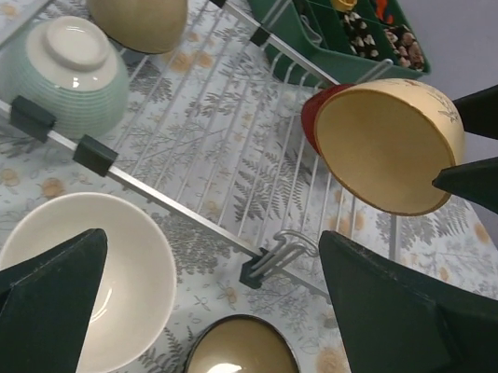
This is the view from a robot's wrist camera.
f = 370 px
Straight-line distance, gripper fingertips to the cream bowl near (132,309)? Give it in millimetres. 155 mm
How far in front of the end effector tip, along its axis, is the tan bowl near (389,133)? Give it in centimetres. 11.8 cm
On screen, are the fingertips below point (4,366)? No
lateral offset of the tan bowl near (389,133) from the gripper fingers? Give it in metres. Right: 0.125 m
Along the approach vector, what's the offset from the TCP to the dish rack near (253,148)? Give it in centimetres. 26.8 cm
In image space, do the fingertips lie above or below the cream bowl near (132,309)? Above
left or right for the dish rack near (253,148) Right
